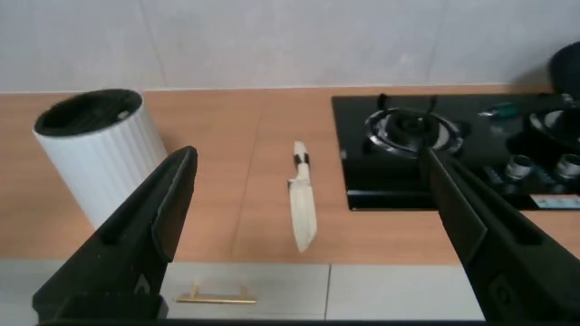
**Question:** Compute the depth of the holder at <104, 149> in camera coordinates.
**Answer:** 38.6 cm

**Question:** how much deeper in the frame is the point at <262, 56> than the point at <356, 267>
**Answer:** 38.4 cm

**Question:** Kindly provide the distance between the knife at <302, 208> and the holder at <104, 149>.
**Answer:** 30.8 cm

